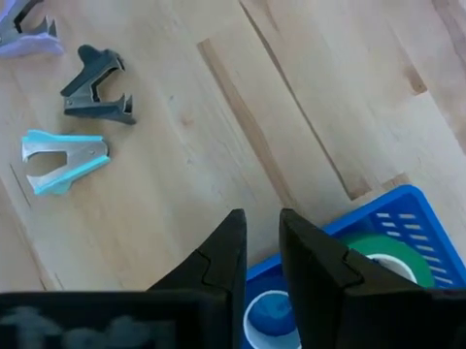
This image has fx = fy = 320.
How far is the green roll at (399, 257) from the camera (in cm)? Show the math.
True span: about 4.8 cm
Opposite edges: (355, 233), (432, 275)
Apparent span = sqrt((432 - 355)^2 + (275 - 233)^2) = 88 px
Distance from the camera = focal length * true span / apparent span = 320 * 4.8 / 88 = 17.5 cm
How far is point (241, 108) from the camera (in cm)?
23.1
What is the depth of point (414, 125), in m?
0.226
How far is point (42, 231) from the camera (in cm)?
23.5
